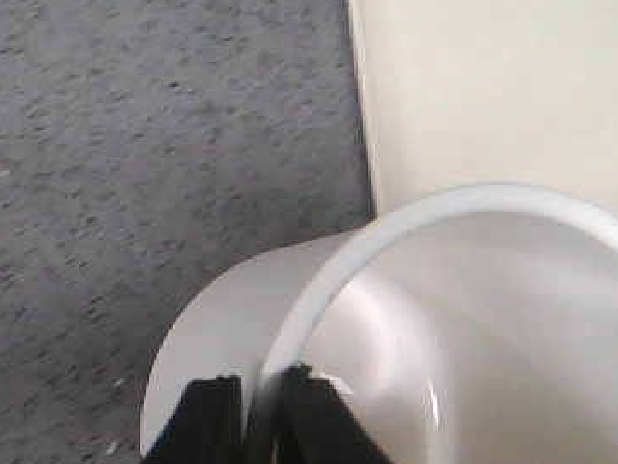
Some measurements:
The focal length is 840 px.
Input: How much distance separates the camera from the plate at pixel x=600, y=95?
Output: Close to 34.3 cm.
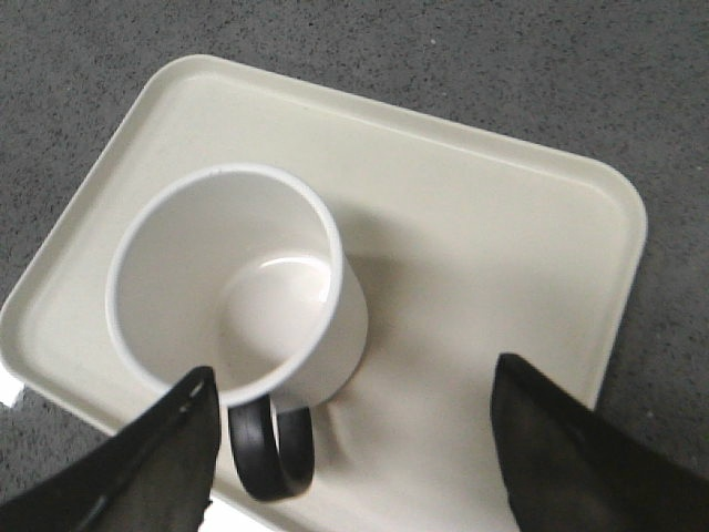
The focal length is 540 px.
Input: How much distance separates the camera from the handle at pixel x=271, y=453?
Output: Close to 19.1 cm.
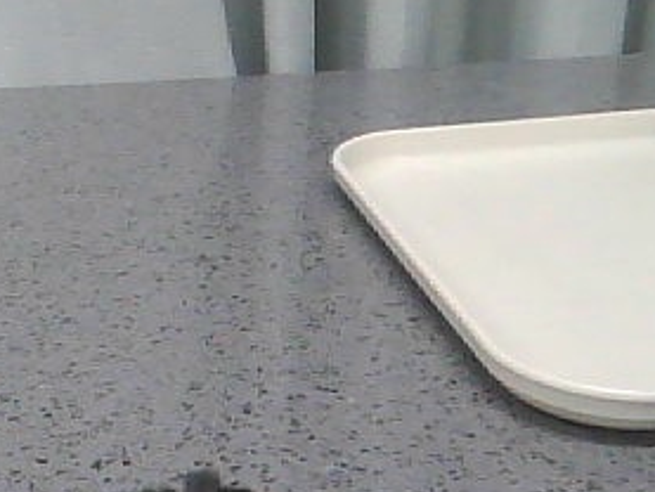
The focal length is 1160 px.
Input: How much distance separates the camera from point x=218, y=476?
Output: Close to 26.7 cm.
